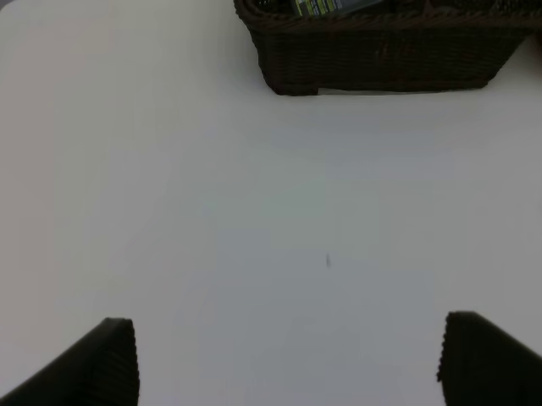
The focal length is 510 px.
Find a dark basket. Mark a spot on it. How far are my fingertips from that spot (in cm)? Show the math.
Where the fingertips would meet: at (289, 331), depth ~ 12.4 cm
Dark basket: at (381, 55), depth ~ 48.8 cm
Forward = object depth - fingertip depth = 48.8 - 12.4 = 36.4 cm
Right of the fingertips ~ 9.7 cm
Down from the fingertips ~ -17.3 cm
Distance = sqrt(forward**2 + right**2 + down**2) = sqrt(36.4**2 + 9.7**2 + (-17.3)**2) = 41.5 cm
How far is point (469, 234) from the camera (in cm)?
44.0
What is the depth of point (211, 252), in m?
0.422
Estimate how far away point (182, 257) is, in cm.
41.9
